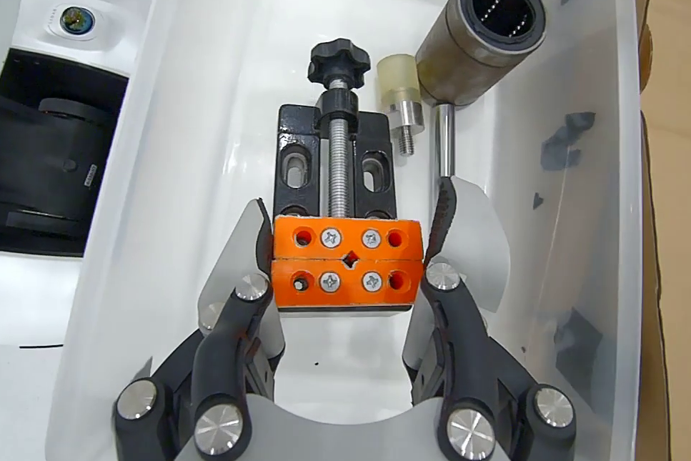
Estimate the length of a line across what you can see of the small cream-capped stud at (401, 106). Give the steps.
Real span ≈ 6.2 cm
Edges: (393, 54), (410, 155)
Span in the image = √((410 - 393)² + (155 - 54)²) = 102 px
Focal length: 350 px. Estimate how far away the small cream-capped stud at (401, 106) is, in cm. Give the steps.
Depth = focal length · real span / span in the image = 350 · 6.2 / 102 = 21.3 cm
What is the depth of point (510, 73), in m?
0.226
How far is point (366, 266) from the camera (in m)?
0.114
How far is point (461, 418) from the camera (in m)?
0.059
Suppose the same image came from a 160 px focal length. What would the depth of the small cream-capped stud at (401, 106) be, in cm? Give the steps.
Depth = focal length · real span / span in the image = 160 · 6.2 / 102 = 9.7 cm
